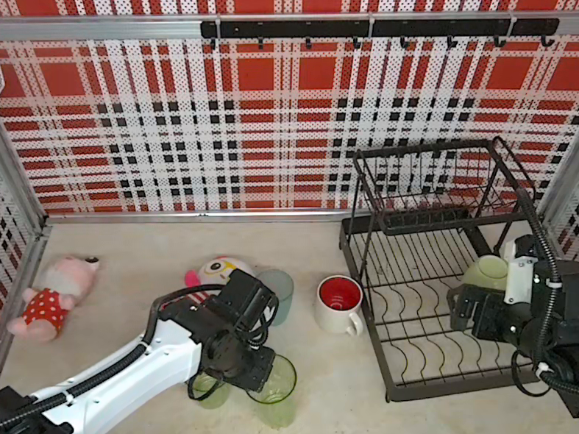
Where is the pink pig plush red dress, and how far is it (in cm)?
(65, 282), 104.7 cm
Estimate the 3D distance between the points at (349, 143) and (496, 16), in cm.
36.3
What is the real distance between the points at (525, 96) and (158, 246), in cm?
81.4
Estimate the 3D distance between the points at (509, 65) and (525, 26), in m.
0.101
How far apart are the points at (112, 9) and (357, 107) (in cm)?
48.5
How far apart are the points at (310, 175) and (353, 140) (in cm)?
13.6
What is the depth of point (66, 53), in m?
0.961
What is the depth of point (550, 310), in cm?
58.6
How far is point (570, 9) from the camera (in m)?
0.914
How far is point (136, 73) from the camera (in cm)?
100.2
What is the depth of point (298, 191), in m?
1.271
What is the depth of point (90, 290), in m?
1.078
